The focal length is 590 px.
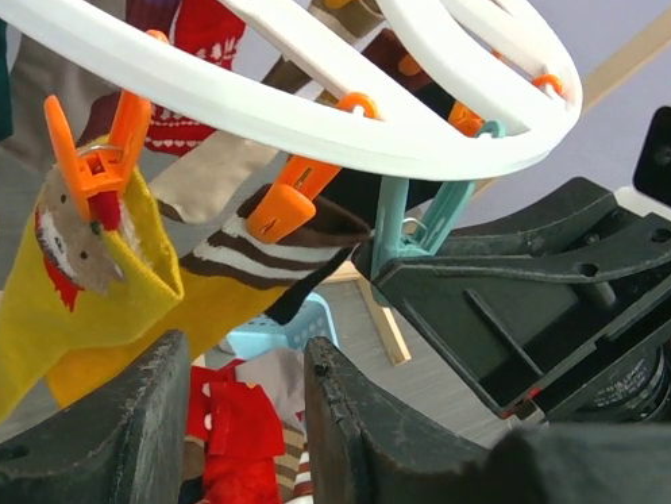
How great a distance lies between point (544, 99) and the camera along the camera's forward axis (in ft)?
0.669

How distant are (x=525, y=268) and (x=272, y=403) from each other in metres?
0.388

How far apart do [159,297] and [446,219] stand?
0.343 feet

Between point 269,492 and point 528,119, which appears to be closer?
point 528,119

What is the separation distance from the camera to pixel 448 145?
0.169 meters

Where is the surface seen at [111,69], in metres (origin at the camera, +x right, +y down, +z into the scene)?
(-0.056, -0.046, 0.141)

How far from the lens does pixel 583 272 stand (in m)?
0.235

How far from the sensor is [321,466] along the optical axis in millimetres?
99

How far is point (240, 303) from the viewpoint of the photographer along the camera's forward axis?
0.224 metres

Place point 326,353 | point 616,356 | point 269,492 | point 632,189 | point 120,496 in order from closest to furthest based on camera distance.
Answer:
1. point 120,496
2. point 326,353
3. point 616,356
4. point 632,189
5. point 269,492

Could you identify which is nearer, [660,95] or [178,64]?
[178,64]

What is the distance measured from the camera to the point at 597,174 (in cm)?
82.3

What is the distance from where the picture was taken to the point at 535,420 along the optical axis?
0.248m

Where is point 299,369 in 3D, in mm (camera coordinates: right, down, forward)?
(-44, 136, 672)

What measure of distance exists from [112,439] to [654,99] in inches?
32.66

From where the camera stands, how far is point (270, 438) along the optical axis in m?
0.552

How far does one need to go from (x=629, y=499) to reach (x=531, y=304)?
0.210m
